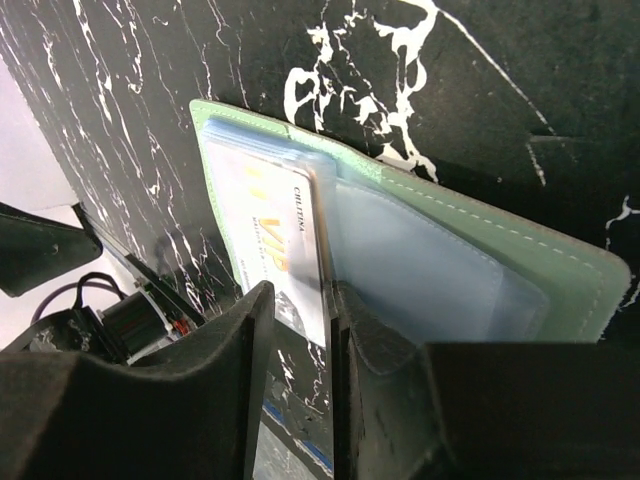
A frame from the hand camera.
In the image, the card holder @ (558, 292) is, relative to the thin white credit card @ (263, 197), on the right.
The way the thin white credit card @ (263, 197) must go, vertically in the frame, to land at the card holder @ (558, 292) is down.
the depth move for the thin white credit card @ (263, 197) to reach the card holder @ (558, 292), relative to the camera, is closer
